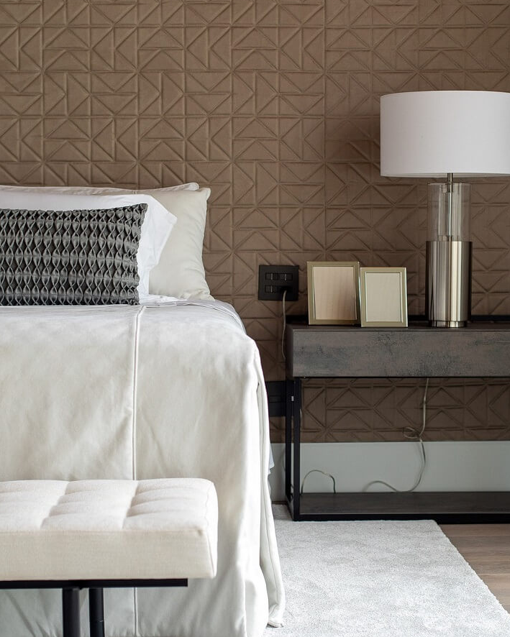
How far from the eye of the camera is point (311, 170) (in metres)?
3.52

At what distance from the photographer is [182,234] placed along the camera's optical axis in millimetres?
3273

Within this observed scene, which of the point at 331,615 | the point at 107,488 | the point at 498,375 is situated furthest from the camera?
the point at 498,375

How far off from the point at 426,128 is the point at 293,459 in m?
1.26

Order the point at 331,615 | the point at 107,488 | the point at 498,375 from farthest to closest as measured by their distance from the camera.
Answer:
the point at 498,375
the point at 331,615
the point at 107,488

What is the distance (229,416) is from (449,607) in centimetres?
79

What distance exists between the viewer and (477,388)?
11.7 feet

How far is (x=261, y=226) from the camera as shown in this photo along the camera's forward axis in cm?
353

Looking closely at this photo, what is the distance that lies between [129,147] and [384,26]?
1074mm

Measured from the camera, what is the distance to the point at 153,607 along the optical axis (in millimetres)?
2050

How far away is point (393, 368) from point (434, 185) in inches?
26.5

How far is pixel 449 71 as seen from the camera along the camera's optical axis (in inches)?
138

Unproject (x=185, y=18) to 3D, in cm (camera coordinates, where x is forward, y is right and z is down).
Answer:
(347, -26, -113)

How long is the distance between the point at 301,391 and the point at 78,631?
5.95 ft

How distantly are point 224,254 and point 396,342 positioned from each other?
82cm

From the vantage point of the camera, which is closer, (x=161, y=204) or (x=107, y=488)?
(x=107, y=488)

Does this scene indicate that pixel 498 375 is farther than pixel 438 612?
Yes

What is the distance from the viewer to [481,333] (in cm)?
305

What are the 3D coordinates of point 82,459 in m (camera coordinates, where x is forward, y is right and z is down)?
(1.98, -0.37, 0.30)

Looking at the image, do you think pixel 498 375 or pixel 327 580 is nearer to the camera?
pixel 327 580

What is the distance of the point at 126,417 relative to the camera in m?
1.98

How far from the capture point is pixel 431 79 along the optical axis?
11.5 feet

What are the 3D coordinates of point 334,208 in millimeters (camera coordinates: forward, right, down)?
(3527, 305, -420)
